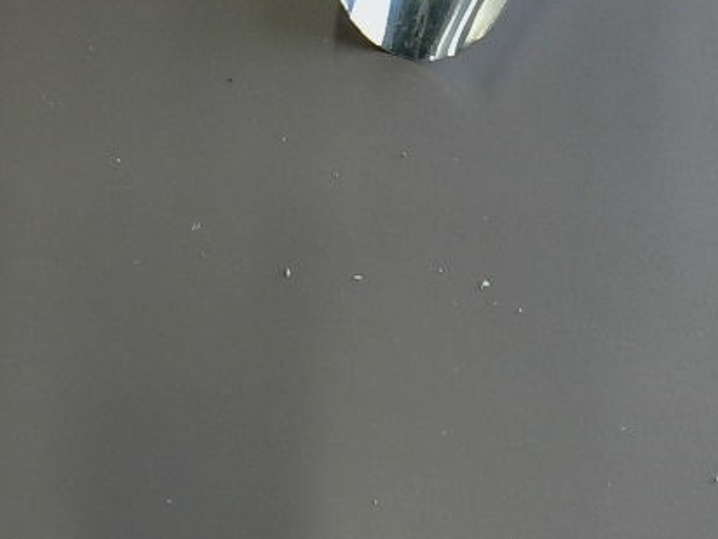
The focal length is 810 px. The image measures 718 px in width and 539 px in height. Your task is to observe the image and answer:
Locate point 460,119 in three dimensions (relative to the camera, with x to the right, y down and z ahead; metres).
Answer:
(0.042, -0.062, 0.336)

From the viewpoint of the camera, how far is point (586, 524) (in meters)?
0.320

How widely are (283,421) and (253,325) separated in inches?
1.63

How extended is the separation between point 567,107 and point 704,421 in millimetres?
140

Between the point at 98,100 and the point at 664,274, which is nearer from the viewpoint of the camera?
the point at 664,274

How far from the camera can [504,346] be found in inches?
12.90

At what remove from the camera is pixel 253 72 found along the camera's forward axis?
344mm

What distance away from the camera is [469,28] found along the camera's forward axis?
322 millimetres

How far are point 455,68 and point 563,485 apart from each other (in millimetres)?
177

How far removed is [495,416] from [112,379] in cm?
15.9

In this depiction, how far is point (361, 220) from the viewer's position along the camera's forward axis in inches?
13.21

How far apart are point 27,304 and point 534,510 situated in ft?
0.744

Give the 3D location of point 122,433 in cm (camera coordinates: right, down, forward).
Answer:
(-9.8, 6.8, 33.5)

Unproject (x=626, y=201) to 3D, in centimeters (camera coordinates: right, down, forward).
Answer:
(11.0, -2.8, 32.9)

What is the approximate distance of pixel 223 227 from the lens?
33.9 cm

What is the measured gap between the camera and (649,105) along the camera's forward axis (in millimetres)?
331

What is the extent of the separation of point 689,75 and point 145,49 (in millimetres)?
226

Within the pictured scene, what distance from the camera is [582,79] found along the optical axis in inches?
13.15

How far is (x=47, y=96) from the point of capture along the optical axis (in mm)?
348
